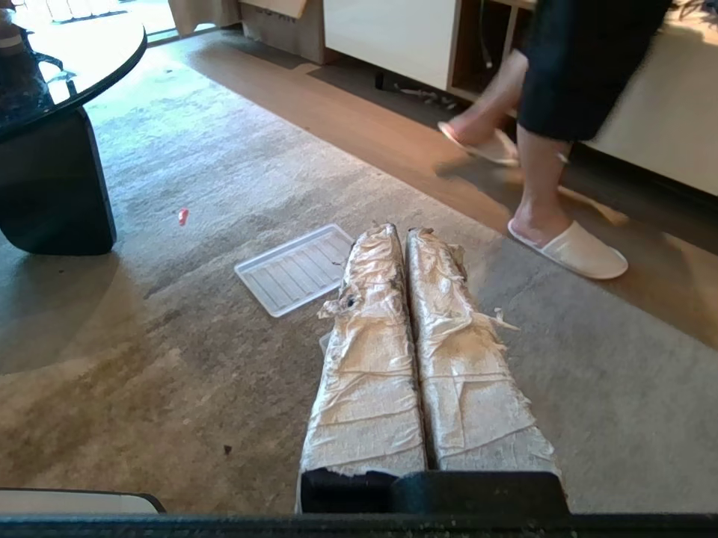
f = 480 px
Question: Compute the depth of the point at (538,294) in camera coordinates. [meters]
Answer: 1.03 meters

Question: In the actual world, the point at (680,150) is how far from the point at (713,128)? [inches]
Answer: 3 inches

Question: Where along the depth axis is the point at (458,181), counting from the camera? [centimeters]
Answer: 138 centimeters

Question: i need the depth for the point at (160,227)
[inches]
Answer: 47 inches

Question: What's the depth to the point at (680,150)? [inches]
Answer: 45 inches

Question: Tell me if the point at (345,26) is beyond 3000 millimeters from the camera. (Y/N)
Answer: N

